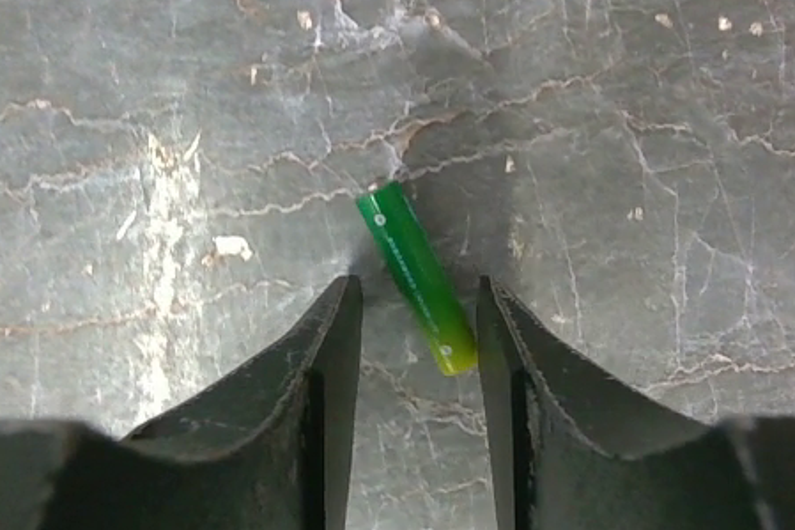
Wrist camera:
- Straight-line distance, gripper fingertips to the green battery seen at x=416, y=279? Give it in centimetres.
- 0.4 cm, roughly.
